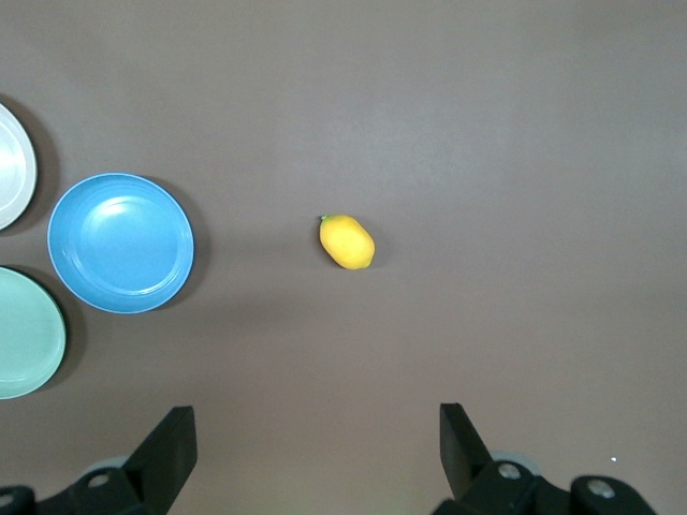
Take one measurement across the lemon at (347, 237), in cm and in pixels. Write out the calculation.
Actual span: about 7.5 cm
Edge pixels: (347, 215), (347, 268)
Span in the image = 268 - 215 = 53 px
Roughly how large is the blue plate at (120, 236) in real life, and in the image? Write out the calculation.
Actual span: about 20.1 cm
Edge pixels: (68, 190), (173, 295)
Span in the image = sqrt((173 - 68)^2 + (295 - 190)^2) = 148 px
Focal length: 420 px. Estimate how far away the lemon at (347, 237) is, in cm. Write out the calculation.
Depth = focal length * actual span / span in the image = 420 * 7.5 / 53 = 59.4 cm
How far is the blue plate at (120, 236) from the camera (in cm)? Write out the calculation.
Depth = focal length * actual span / span in the image = 420 * 20.1 / 148 = 57.0 cm
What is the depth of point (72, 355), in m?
0.630
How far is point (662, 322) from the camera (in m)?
0.665
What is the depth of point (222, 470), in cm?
67.4
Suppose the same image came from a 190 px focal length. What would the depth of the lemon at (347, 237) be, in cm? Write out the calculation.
Depth = focal length * actual span / span in the image = 190 * 7.5 / 53 = 26.9 cm
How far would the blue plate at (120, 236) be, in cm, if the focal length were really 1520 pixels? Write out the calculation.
Depth = focal length * actual span / span in the image = 1520 * 20.1 / 148 = 206.4 cm
